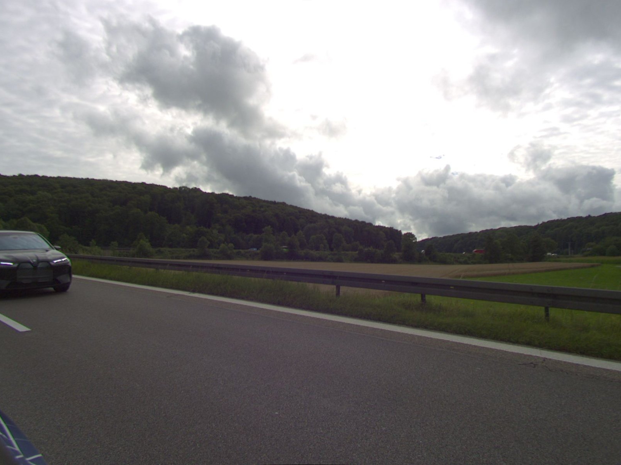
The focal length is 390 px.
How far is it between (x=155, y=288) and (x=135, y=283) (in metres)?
1.93

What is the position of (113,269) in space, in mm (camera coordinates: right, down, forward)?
(-7639, 1385, 14962)

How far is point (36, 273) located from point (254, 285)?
7552mm

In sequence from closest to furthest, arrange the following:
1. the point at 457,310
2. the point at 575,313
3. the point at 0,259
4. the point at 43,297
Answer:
the point at 575,313 < the point at 43,297 < the point at 0,259 < the point at 457,310

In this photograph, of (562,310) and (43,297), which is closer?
(562,310)

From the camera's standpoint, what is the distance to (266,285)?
362 inches

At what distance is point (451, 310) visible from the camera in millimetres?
36242

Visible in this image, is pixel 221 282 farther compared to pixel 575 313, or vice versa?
pixel 221 282

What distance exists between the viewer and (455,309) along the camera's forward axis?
3784cm

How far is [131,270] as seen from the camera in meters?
14.0

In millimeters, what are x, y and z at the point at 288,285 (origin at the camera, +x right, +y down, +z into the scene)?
(-490, 1153, 8691)

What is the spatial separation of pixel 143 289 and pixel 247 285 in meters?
3.81

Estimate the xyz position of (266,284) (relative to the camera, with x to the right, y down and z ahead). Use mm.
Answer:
(-1054, 1209, 9240)

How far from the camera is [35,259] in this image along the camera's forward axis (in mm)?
12174

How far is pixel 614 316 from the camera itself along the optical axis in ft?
17.7

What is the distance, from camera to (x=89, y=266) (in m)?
16.2

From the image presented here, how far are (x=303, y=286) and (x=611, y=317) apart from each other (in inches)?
217

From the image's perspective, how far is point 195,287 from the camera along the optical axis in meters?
10.5

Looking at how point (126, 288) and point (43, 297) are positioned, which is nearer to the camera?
point (43, 297)

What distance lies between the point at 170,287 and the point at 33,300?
325cm

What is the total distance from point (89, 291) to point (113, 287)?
3.62 ft

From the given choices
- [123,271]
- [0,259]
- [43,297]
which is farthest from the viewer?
[123,271]

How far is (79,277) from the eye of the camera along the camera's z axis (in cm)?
1511
